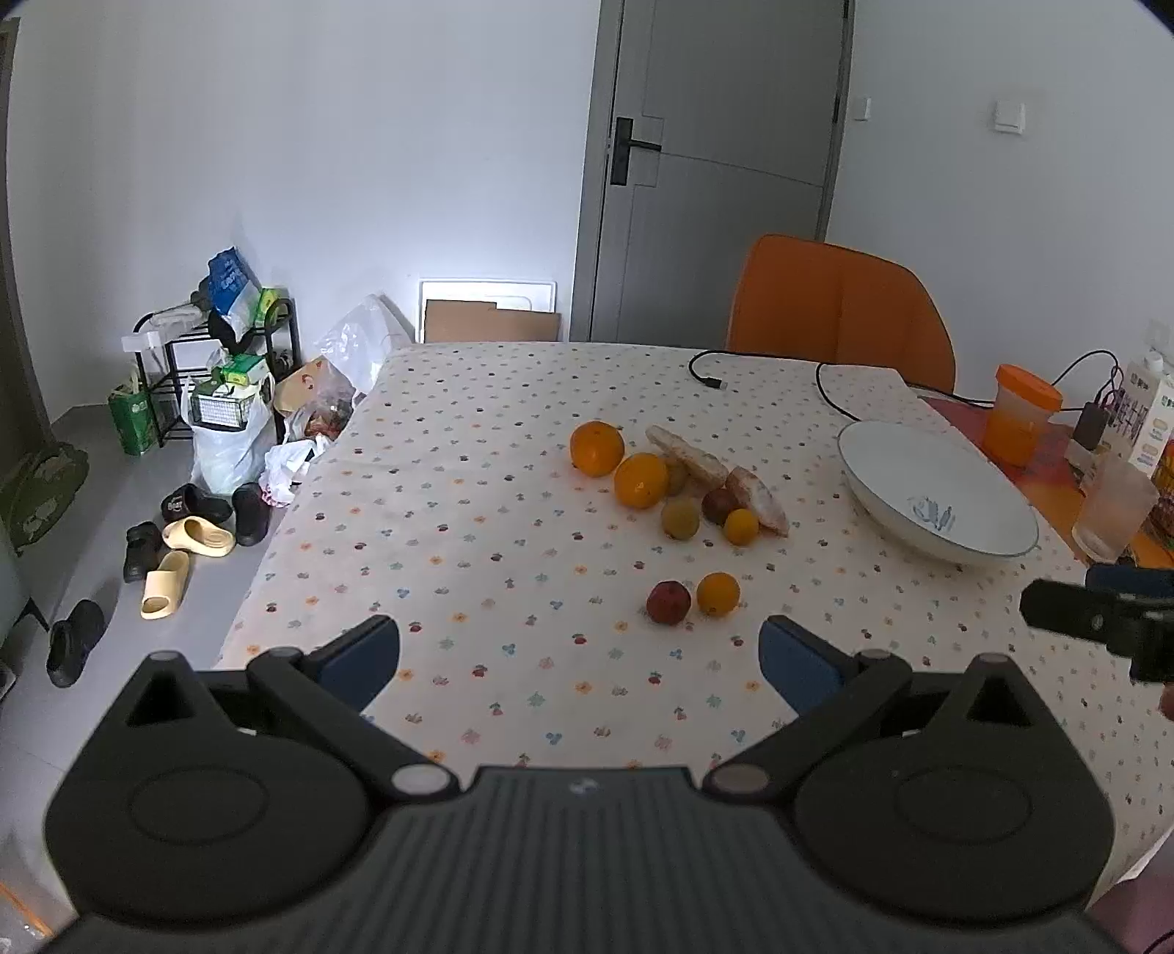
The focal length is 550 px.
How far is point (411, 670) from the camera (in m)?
0.261
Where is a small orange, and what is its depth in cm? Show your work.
Pixel: (596, 445)
Endpoints: (596, 420), (596, 476)
Apparent size = 476 - 420 = 56 px
True size ≈ 4.3 cm
Distance from the camera = focal length × true size / apparent size = 550 × 4.3 / 56 = 42.2 cm
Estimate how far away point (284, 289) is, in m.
1.655
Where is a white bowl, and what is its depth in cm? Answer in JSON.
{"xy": [931, 492], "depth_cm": 44.7}
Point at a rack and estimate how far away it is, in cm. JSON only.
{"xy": [165, 389], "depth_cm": 166.2}
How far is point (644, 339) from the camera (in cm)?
189.3
